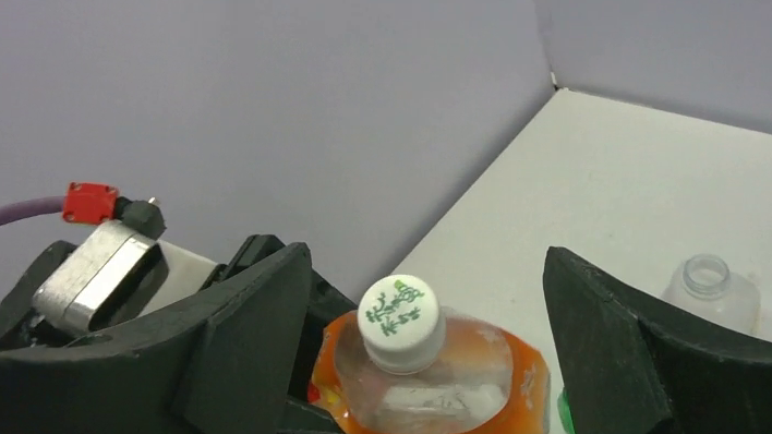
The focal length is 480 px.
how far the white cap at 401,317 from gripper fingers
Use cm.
3.3 cm
